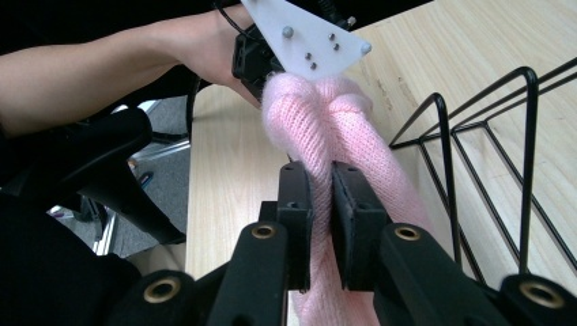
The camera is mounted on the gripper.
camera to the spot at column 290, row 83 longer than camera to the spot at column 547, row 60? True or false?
False.
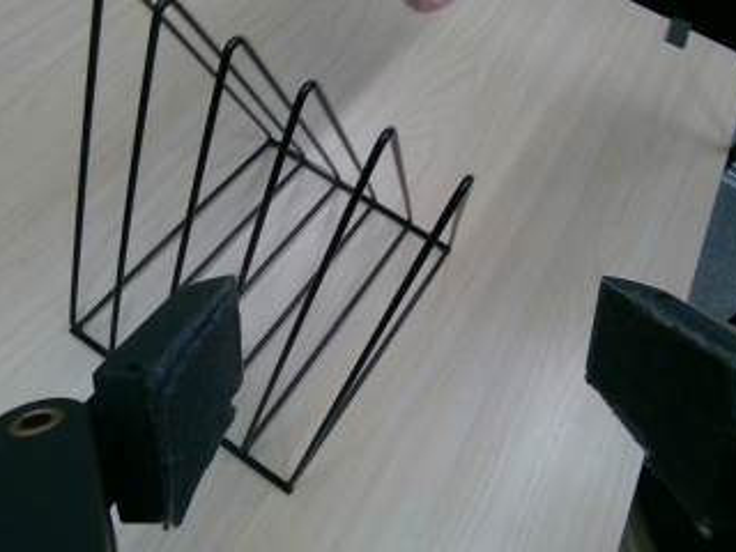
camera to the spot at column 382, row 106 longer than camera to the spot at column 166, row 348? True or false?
True.
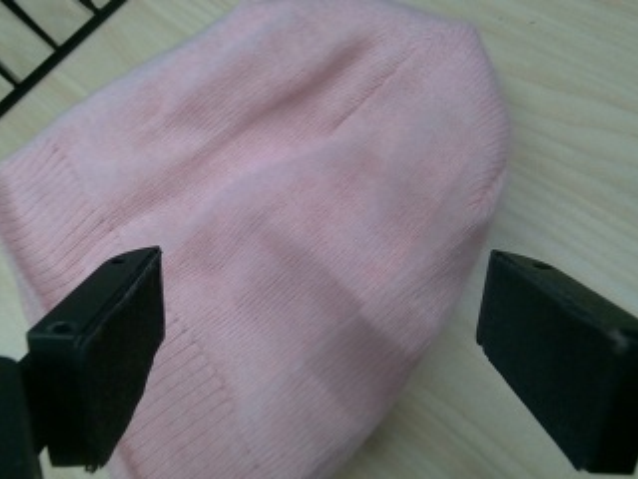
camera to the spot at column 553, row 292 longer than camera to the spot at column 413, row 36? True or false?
False.
